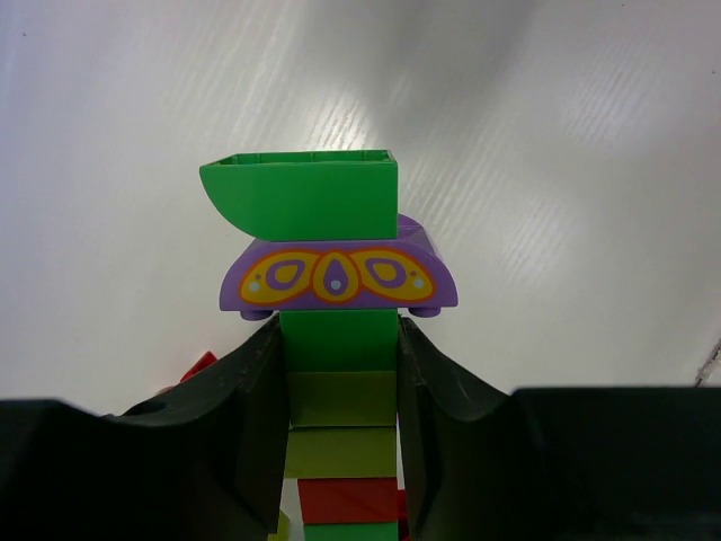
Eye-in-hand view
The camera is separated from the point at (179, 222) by 22.5 cm.
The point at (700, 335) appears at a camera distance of 24.3 cm.
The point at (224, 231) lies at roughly 22.6 cm from the camera.
